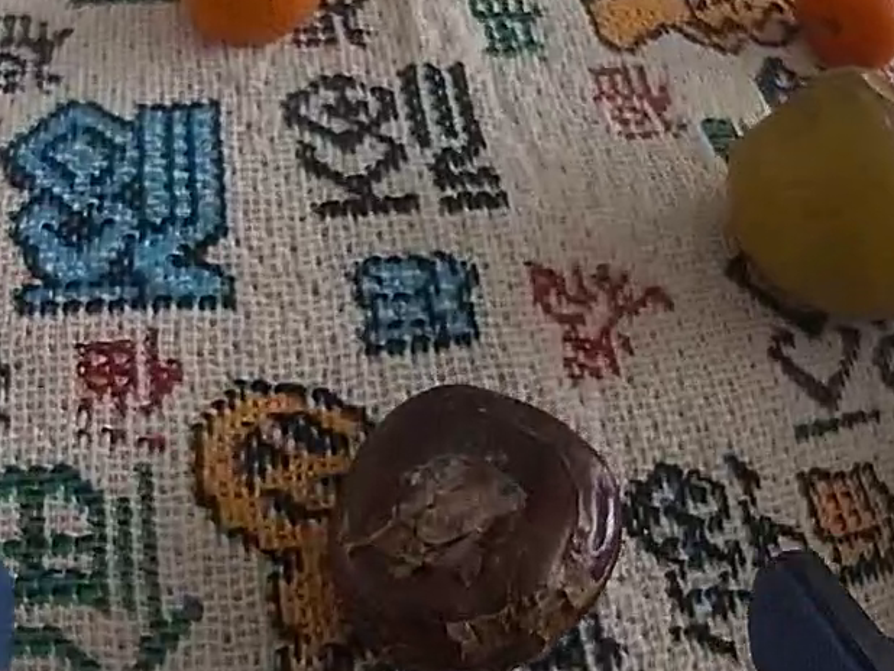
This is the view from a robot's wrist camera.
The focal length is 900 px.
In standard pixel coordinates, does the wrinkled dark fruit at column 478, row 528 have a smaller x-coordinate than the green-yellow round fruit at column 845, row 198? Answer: Yes
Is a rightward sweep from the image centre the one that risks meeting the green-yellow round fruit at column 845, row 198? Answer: Yes
